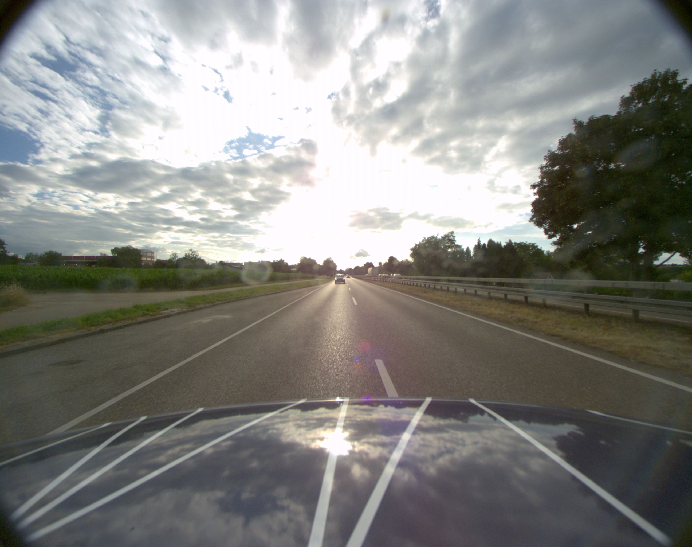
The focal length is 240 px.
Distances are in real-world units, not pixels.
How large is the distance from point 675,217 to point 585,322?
37.4 feet

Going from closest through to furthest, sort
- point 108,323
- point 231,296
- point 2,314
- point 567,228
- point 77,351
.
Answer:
point 77,351 < point 108,323 < point 2,314 < point 231,296 < point 567,228

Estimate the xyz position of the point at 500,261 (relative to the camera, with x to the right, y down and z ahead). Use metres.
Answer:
(26.30, -2.49, 41.69)

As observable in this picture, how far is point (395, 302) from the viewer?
13.3 meters

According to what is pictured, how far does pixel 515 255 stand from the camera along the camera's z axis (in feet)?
129

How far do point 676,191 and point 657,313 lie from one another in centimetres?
1565

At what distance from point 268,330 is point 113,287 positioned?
19.4 m

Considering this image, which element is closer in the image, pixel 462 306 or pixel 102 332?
pixel 102 332

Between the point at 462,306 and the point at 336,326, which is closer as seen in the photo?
the point at 336,326

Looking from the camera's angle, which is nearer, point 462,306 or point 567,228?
point 462,306

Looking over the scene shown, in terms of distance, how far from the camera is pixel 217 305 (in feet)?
41.7

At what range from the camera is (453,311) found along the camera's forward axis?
32.5 feet

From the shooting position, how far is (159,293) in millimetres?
18150

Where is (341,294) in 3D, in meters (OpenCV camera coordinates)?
(-0.51, 1.48, 20.10)

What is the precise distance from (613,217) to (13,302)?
30.4 metres

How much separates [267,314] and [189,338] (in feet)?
13.0

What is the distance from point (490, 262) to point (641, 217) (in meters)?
29.8

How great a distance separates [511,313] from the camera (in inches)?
349

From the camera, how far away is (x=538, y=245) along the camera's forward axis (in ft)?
242

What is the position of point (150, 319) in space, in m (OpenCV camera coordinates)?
(-7.02, 1.55, 8.67)

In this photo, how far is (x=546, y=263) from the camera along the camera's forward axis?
74639 mm

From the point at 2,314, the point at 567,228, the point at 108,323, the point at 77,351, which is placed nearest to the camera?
the point at 77,351

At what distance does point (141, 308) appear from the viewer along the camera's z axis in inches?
395
